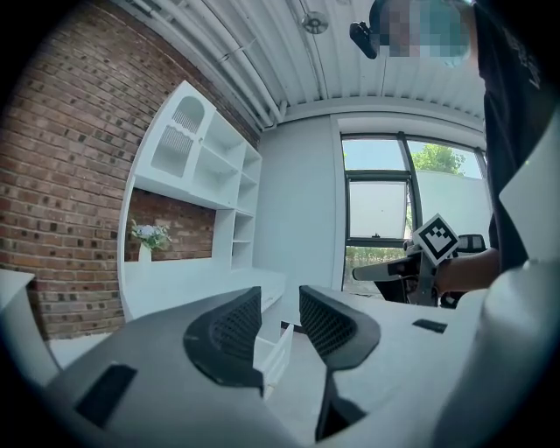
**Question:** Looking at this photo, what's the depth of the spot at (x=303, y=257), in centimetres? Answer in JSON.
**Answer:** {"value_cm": 135.1}

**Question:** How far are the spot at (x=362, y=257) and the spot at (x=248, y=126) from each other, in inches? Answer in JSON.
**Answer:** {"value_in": 90.5}

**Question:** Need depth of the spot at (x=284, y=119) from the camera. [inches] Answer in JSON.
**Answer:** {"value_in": 64.5}

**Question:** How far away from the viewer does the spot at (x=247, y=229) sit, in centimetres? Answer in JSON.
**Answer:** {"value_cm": 127.3}

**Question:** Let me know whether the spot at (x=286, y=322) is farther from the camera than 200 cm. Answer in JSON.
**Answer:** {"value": false}

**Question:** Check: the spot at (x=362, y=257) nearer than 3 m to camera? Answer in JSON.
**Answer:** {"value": true}

